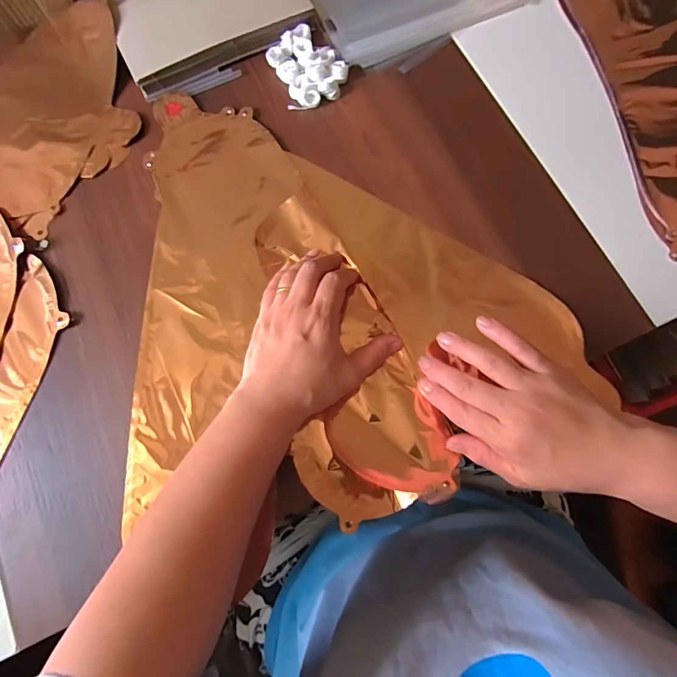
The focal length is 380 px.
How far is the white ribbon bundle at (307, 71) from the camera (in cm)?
38.9
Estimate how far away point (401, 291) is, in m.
0.329
